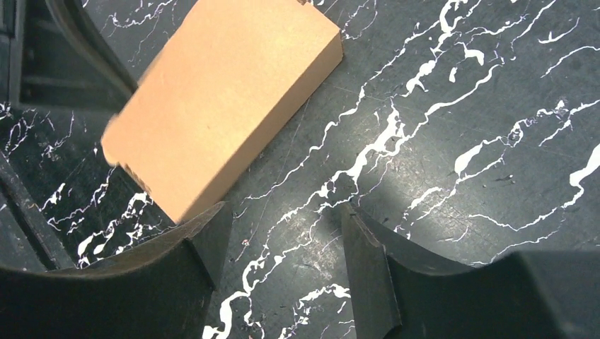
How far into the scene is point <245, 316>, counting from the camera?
Around 10.4 inches.
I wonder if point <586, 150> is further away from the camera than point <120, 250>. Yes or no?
No
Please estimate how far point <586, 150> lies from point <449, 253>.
Somewhere around 4.5 inches.
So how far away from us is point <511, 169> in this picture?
It's about 8.6 inches away.
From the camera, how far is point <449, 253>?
8.9 inches, roughly.
